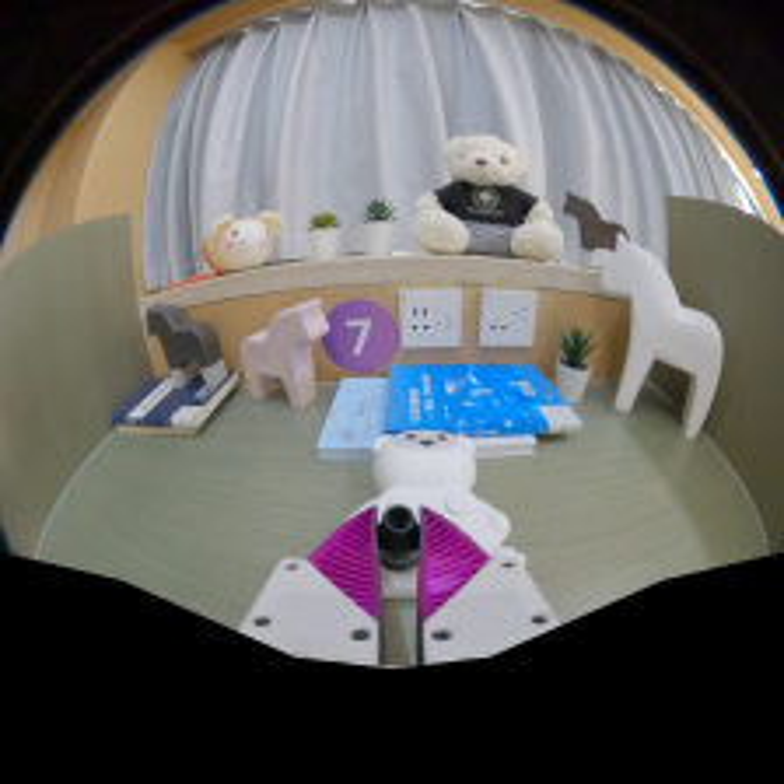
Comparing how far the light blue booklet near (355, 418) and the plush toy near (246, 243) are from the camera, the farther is the plush toy.
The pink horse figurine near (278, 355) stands 13.9 centimeters high.
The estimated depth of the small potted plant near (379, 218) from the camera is 45.8 centimeters.
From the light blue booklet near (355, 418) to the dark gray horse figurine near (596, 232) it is 53.2 centimeters.
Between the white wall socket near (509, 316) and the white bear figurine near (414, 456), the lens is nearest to the white bear figurine.
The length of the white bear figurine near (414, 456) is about 8.1 centimeters.
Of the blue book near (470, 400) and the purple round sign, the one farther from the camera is the purple round sign.
